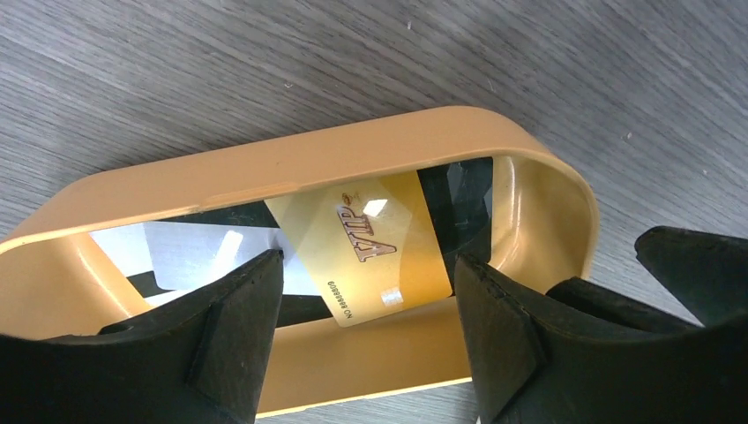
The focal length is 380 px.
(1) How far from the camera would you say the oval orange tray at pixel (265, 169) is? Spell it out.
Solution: One hundred six millimetres.
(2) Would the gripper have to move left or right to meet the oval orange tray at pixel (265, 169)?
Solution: Left.
